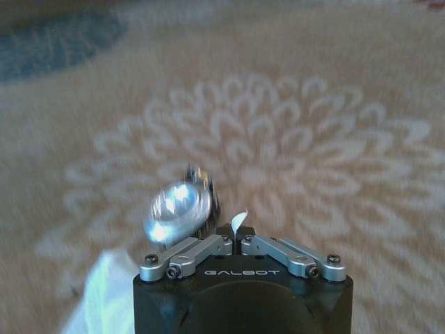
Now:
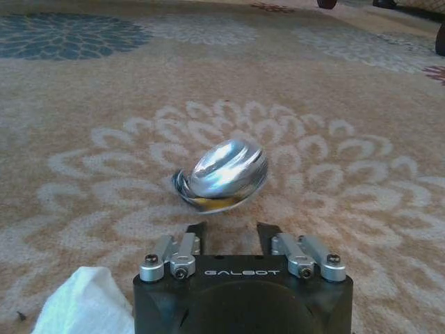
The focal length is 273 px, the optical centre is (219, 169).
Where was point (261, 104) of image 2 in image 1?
[238, 77]
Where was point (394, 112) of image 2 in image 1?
[370, 55]
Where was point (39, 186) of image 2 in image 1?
[62, 195]
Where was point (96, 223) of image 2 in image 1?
[111, 217]
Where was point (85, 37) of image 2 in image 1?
[68, 41]
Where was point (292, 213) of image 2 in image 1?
[266, 179]
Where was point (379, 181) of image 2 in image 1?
[347, 135]
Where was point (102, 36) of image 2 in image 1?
[84, 37]
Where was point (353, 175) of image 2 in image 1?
[322, 133]
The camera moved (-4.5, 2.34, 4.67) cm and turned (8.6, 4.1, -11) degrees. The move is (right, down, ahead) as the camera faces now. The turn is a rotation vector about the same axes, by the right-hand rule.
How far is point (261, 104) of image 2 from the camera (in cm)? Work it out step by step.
In image 1: (238, 77)
Lens distortion: small
Without the rotation = (238, 77) rotated by (-8.6, -4.1, 11) degrees = (231, 124)
Disparity in x = 231 - 261 = -30 px
Pixels from centre = 231 - 219 = 12 px
Depth = (focal length × move right - pixels from centre × move ahead) / disparity = (273 × (-4.5) - 12 × 4.67) / (-30) = (-1228.5 - 56.04) / (-30) = -1284.54 / (-30) = 42.8 cm
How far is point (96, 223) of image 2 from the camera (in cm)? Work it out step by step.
In image 1: (111, 217)
Lens distortion: small
Without the rotation = (111, 217) rotated by (-8.6, -4.1, 11) degrees = (72, 238)
Disparity in x = 72 - 96 = -24 px
Pixels from centre = 72 - 219 = -147 px
Depth = (focal length × move right - pixels from centre × move ahead) / disparity = (273 × (-4.5) - (-147) × 4.67) / (-24) = (-1228.5 - (-686.49)) / (-24) = -542.01 / (-24) = 22.6 cm
